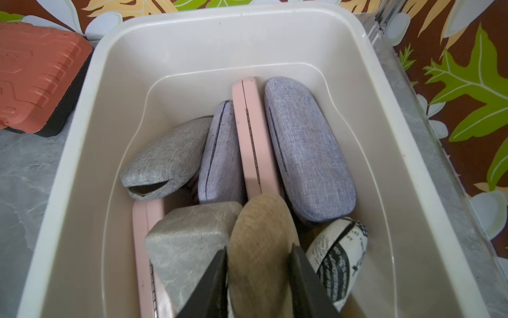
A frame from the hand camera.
How much should the end effector move right or left, up or down, and forward or back to get to the tan woven case at 261,220? Tell me briefly.
Looks like 0.3 cm to the right, 2.4 cm up and 0.3 cm forward.
How far across, left or right, is the box at 82,137 from the jaws? Tell me briefly.
Probably 11.7 cm to the left.
How far in front of the end effector tip, along its axis, is the box at 82,137? Tell me briefly.
The box at 82,137: 5.1 cm.
